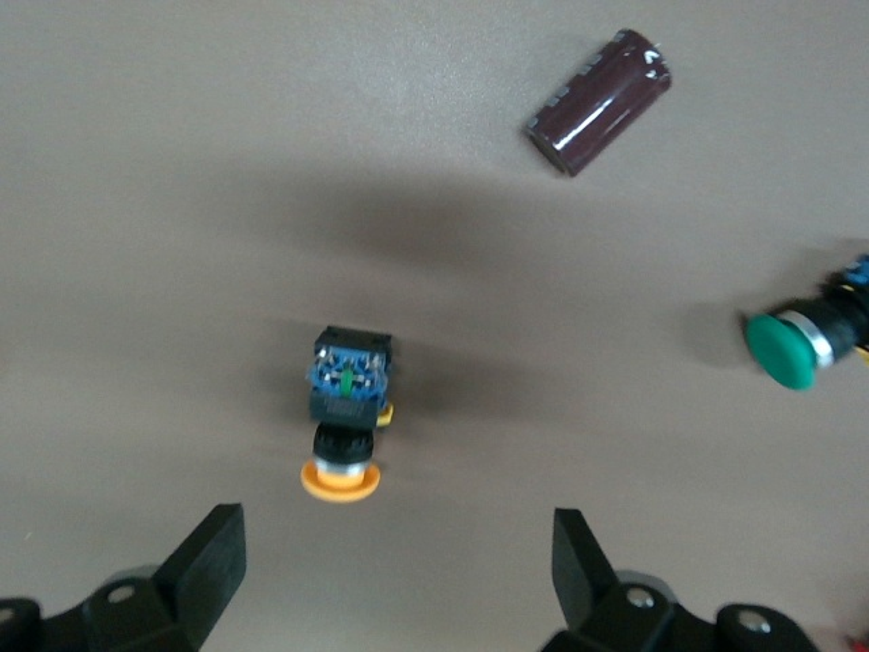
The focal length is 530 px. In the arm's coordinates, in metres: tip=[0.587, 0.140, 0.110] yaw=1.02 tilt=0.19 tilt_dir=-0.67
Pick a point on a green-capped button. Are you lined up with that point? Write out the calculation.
Green-capped button: pixel (780, 347)
Where the gripper would land: (418, 381)
Gap right in the picture ≈ 0.165 m
Gap up in the picture ≈ 0.026 m
Picture right, in the arm's axes = (cos(yaw), sin(yaw)) = (cos(1.02), sin(1.02)) = (0.523, 0.852)
Picture up, in the arm's axes = (-sin(yaw), cos(yaw)) = (-0.852, 0.523)
Move = gap right · picture right + gap up · picture up = 0.165 · (0.523, 0.852) + 0.026 · (-0.852, 0.523) = (0.064, 0.154) m
Goal = tip + move = (0.587, 0.140) + (0.064, 0.154) = (0.651, 0.294) m
Distance to move = √(0.064² + 0.154²) = 0.167 m
Lined up (within 0.02 m)? 0.167 ≥ 0.02, so no
